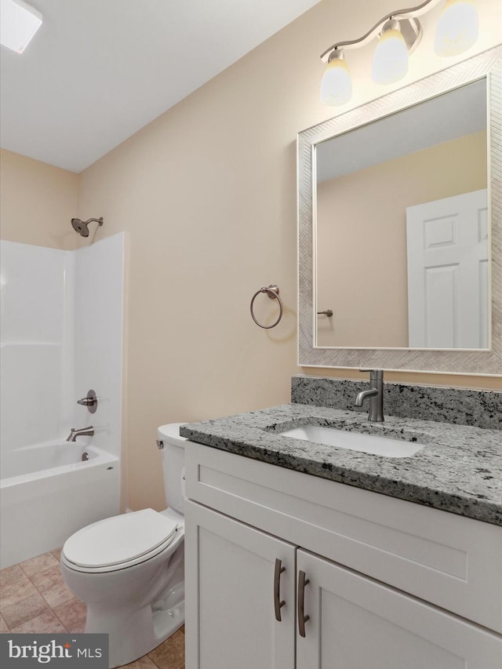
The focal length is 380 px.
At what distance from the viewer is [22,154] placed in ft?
9.18

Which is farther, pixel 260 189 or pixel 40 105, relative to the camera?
pixel 40 105

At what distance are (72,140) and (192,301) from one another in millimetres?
1549

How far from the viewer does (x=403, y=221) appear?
128cm

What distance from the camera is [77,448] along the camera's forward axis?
281 centimetres

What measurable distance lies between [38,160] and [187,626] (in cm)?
314

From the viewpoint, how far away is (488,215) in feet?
3.64

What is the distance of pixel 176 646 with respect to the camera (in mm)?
1556

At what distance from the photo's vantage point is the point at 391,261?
1308 millimetres

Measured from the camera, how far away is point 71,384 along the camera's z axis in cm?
303

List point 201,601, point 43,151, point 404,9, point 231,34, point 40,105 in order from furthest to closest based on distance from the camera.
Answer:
point 43,151 → point 40,105 → point 231,34 → point 404,9 → point 201,601

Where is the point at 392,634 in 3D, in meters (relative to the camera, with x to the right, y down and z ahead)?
(0.26, 0.55, 0.70)

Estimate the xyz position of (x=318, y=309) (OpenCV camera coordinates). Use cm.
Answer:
(26, -10, 149)

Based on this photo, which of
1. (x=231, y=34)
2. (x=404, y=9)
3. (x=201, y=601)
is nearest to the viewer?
(x=201, y=601)

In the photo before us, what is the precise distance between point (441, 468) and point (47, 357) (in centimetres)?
292

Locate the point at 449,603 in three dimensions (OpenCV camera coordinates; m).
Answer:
(0.33, 0.44, 0.63)

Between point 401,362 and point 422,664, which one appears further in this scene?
point 401,362

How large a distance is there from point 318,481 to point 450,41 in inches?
49.0

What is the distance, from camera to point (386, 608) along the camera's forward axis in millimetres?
698

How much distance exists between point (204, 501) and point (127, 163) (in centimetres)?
230

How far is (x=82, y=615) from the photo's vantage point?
5.60ft

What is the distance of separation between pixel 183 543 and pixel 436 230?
1.57m
